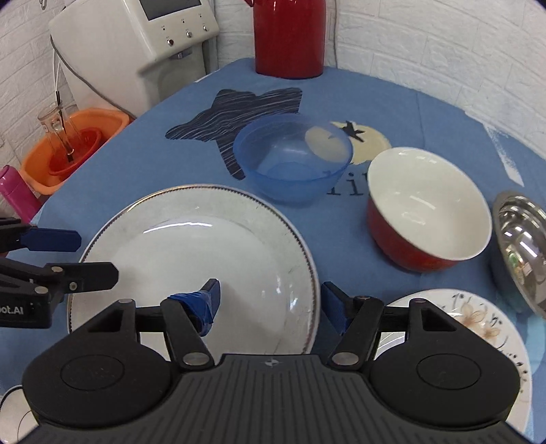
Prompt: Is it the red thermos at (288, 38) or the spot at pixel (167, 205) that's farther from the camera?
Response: red thermos at (288, 38)

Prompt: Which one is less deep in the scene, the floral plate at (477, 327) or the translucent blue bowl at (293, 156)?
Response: floral plate

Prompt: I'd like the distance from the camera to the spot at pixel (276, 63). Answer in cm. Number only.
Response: 39.9

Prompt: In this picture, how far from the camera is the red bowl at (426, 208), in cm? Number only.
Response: 19.8

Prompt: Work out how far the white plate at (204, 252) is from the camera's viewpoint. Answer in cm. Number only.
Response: 18.3

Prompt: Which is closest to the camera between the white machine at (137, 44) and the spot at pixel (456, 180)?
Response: spot at pixel (456, 180)

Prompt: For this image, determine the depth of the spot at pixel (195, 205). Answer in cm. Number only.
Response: 19.5

